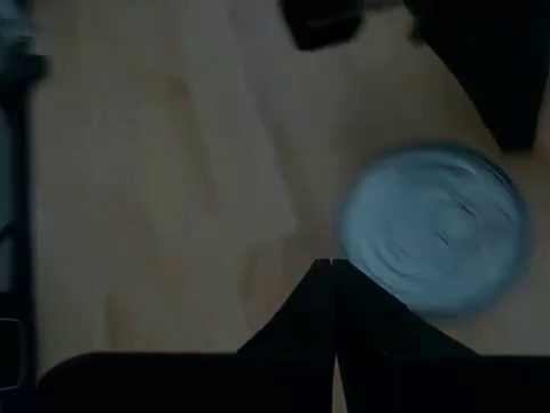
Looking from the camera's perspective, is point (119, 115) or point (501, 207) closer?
point (501, 207)

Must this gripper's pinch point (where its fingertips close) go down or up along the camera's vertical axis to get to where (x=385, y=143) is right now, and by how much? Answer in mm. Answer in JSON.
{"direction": "up", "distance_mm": 57}

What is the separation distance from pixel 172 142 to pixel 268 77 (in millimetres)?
84

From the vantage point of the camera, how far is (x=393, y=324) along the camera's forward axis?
6.4cm

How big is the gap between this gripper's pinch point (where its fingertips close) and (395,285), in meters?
0.09

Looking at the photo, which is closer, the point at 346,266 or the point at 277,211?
the point at 346,266

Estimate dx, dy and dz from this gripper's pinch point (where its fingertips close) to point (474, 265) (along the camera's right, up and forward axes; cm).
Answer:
(8.1, -0.9, 6.7)

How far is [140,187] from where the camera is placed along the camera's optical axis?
26.8cm

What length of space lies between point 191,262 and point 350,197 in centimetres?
10.5

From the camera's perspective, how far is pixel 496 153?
198 mm

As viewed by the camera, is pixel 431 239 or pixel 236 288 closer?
pixel 431 239

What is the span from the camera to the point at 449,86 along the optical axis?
0.22 meters

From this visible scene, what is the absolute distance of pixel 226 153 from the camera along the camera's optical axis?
10.03 inches

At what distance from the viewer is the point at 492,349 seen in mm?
167

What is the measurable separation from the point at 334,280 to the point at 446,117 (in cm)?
17.0

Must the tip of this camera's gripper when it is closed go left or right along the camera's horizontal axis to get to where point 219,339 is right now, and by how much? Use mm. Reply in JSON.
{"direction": "left", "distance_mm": 47}

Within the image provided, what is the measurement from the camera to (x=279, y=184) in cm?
23.4

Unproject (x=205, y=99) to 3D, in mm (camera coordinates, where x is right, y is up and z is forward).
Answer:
(-51, 79, 278)

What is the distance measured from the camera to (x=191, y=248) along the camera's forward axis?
23.7 centimetres

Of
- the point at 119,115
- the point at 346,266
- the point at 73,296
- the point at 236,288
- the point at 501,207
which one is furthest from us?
the point at 119,115

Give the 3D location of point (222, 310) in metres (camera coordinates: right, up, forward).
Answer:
(-0.030, -0.060, 0.216)

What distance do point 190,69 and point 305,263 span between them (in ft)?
0.60

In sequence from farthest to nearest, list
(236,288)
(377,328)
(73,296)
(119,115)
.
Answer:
(119,115) > (73,296) > (236,288) > (377,328)

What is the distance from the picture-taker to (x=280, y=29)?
0.28 metres

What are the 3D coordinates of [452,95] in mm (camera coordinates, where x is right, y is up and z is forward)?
(106, 66, 218)

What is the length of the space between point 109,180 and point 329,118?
166mm

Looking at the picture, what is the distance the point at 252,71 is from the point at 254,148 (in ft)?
0.21
